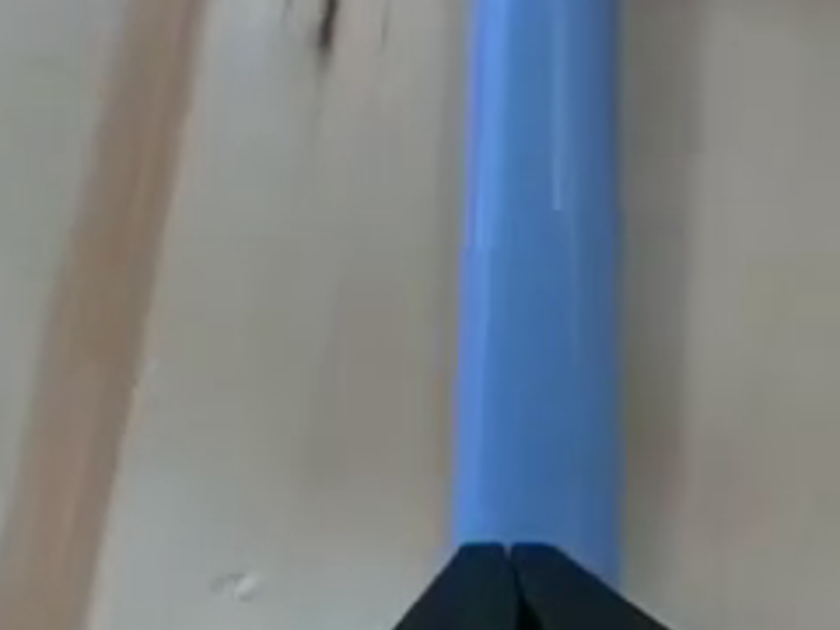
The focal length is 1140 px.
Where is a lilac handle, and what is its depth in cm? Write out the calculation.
Location: (537, 309)
Opposite edges: (467, 190), (614, 190)
Size in the image = 614 - 467 = 147 px
True size ~ 1.4 cm
Distance from the camera = focal length * true size / size in the image = 1140 * 1.4 / 147 = 10.9 cm
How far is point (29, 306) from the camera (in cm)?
11.6
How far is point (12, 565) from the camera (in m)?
0.122
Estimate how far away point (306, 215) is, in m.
0.114
